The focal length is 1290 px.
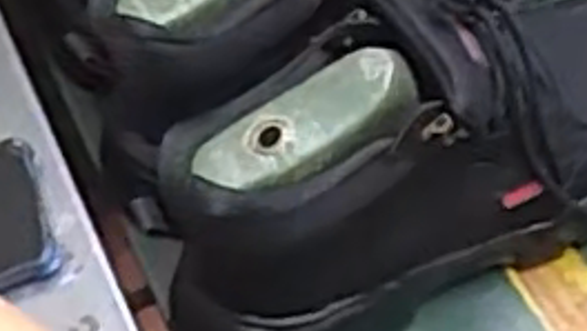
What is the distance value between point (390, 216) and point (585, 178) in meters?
0.11

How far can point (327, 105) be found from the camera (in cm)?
56.7

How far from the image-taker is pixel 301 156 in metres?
0.56

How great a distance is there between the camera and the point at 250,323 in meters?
0.61

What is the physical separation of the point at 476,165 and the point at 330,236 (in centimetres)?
7.7

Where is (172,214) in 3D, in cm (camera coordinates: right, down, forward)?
(-5.1, 2.1, 55.5)

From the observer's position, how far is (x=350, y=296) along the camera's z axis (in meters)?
0.61

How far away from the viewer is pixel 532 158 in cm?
61.1

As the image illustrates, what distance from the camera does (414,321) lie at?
657 millimetres

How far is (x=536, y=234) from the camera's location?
0.65m

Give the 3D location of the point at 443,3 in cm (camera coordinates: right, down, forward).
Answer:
(6.6, -7.1, 56.5)

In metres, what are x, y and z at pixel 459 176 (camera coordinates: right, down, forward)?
(0.078, 0.005, 0.601)

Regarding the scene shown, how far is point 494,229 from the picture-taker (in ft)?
2.08

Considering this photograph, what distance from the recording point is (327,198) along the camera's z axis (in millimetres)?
555
